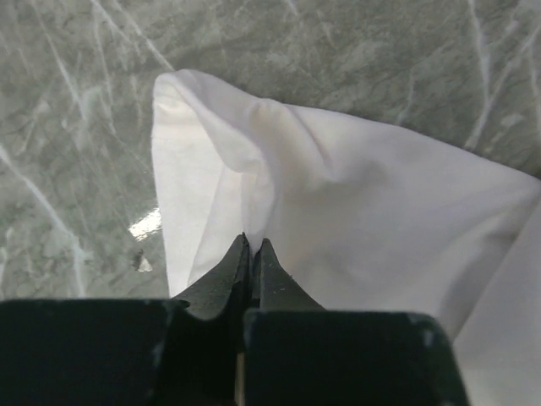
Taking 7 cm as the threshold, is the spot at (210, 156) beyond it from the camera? Yes.
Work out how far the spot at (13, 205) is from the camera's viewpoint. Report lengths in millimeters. 194 mm.
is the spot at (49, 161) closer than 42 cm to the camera Yes.
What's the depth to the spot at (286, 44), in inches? 6.2 in.
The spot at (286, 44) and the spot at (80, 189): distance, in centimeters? 13.7 cm.
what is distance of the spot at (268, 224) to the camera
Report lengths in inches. 6.3 in.
